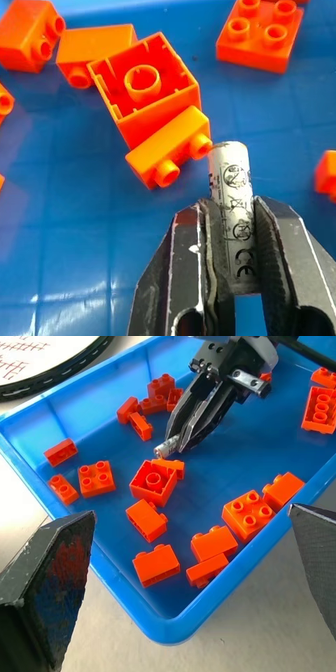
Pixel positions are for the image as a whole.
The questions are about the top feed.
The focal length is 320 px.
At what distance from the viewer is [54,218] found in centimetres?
12.7

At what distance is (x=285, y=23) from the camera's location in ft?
0.45

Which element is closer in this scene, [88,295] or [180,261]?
[180,261]

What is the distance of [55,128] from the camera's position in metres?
0.14

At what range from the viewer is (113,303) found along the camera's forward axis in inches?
4.31

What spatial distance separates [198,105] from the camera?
0.399 feet

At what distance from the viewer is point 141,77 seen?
0.410 feet

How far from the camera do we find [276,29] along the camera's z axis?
5.30 inches

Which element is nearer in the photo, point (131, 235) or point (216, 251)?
point (216, 251)

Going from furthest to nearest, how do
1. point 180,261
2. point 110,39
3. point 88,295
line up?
1. point 110,39
2. point 88,295
3. point 180,261

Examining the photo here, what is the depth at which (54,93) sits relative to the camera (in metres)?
0.15

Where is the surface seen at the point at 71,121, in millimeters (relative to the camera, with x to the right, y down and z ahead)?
(-42, -21, 146)

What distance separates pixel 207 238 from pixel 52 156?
8.9 centimetres

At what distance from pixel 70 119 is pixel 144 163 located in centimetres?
5.2

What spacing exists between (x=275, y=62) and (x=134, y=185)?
80 mm

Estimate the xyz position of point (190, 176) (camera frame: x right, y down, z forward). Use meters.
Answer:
(0.009, 0.003, 0.124)
